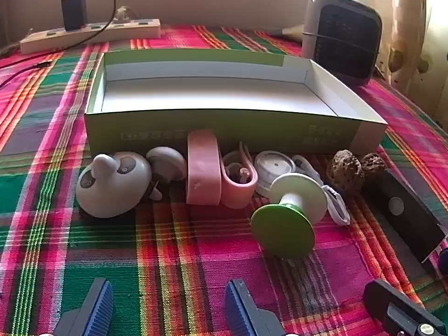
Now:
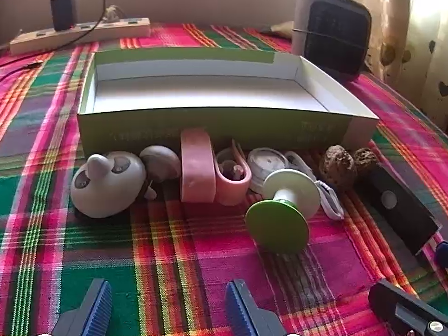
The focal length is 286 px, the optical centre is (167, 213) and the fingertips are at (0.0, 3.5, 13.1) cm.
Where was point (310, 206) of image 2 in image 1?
[316, 211]
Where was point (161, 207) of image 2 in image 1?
[166, 209]
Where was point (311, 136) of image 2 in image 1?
[319, 141]
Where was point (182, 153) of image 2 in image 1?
[188, 155]
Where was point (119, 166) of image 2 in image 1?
[125, 166]
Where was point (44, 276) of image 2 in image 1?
[47, 275]
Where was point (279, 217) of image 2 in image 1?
[284, 222]
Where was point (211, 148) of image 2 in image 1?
[217, 150]
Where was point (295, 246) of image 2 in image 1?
[300, 251]
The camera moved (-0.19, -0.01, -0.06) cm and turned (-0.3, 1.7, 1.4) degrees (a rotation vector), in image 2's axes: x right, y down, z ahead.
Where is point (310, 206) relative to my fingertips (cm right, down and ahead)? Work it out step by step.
Same point in image 1: (316, 211)
Lens distortion: too large to triangulate
Depth by eye ≈ 13.6 cm
Right of the camera ≈ 7.4 cm
Down from the camera ≈ -0.4 cm
From the fingertips = (right, down, depth) - fingertips = (7.4, -0.4, 13.6) - (0.0, 3.5, 13.1) = (7.4, -3.9, 0.5) cm
Between the fingers? no
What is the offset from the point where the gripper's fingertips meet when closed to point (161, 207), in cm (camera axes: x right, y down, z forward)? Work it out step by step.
Same point in image 1: (166, 209)
Lens distortion: small
With the camera's turn undone = (166, 209) rotated by (0.3, -1.7, -1.4) degrees = (157, 208)
Shift in x = 157 - 161 = -4 px, too small to triangulate
Depth by eye ≈ 16.2 cm
Right of the camera = (x - centre x) × depth / focal length = (161 - 167) × 16.2 / 286 = -0.3 cm
Down from the camera = (y - centre y) × depth / focal length = (207 - 213) × 16.2 / 286 = -0.3 cm
From the fingertips = (right, down, depth) - fingertips = (-0.3, -0.3, 16.2) - (0.0, 3.5, 13.1) = (-0.3, -3.8, 3.1) cm
Between the fingers? no
